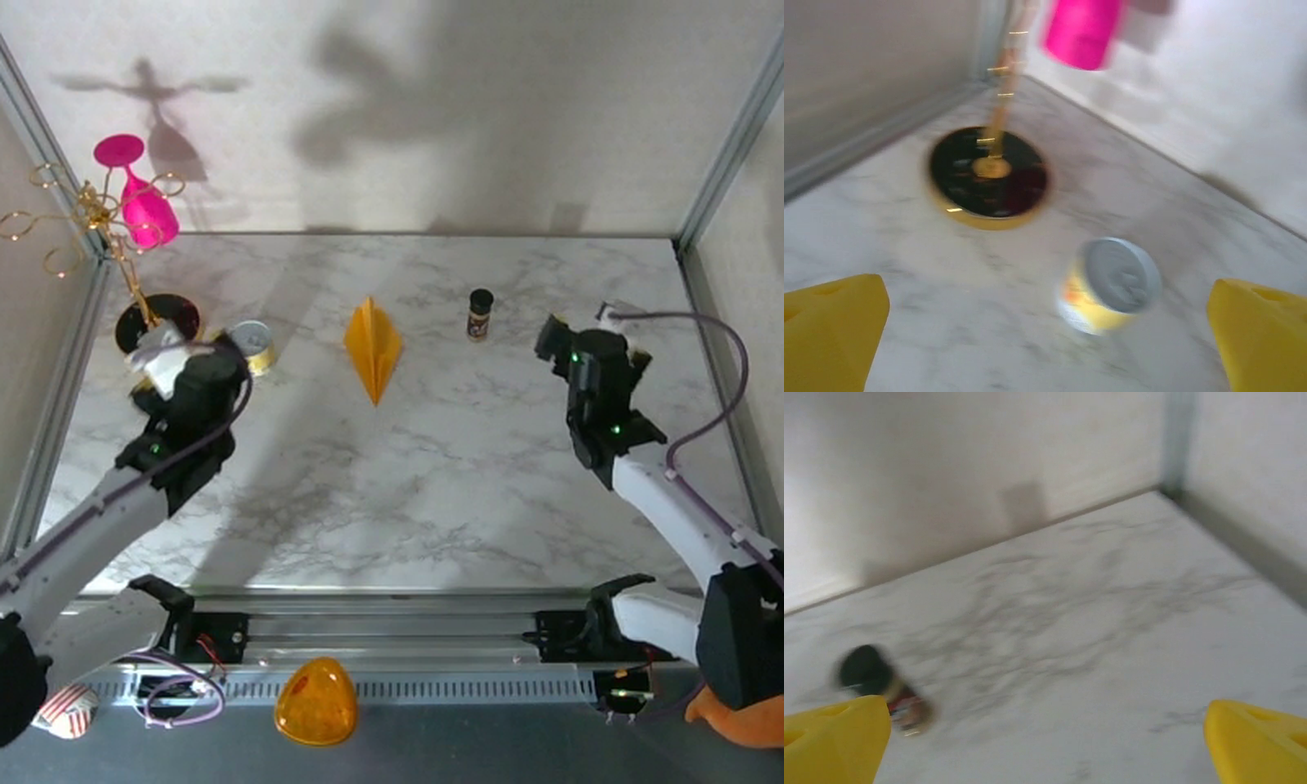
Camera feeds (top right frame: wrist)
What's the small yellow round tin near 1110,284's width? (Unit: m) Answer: 0.072
